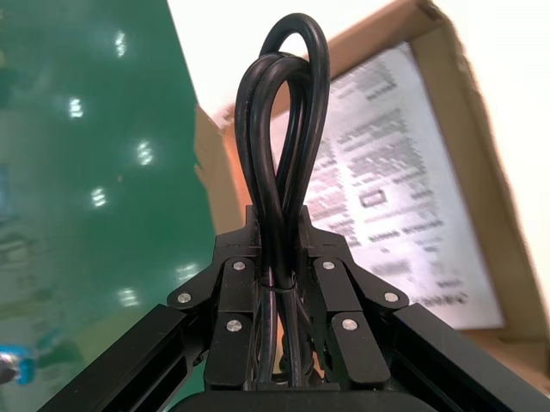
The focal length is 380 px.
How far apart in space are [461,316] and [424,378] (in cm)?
20.4

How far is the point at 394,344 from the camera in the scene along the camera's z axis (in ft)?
0.337

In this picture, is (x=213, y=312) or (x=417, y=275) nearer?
(x=213, y=312)

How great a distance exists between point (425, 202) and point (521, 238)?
62 mm

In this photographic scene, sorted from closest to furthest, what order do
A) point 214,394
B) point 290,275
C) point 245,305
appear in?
point 214,394 < point 245,305 < point 290,275

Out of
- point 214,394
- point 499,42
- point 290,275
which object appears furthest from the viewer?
point 499,42

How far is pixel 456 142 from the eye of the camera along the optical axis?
0.853ft

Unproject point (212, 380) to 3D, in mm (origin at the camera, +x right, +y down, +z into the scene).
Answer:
(-13, 37, 78)

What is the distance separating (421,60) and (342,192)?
113 mm

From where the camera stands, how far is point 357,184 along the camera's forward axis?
308mm

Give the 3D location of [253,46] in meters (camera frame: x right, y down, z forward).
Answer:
(-0.021, -0.150, 0.352)

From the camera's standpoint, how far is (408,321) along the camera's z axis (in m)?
0.098

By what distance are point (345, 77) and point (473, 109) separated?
10.0 centimetres

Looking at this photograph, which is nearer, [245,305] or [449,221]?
[245,305]

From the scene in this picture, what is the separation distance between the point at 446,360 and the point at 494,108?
0.212 meters

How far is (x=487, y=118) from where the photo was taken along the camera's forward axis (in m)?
0.240

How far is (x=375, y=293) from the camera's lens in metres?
0.110

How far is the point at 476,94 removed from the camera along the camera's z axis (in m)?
0.240

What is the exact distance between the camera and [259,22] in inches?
13.52

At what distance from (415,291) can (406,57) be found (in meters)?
0.173

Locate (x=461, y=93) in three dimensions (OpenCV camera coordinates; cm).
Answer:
(12.3, -7.5, 25.5)

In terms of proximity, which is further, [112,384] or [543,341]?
[543,341]

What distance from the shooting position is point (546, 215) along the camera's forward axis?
9.31 inches
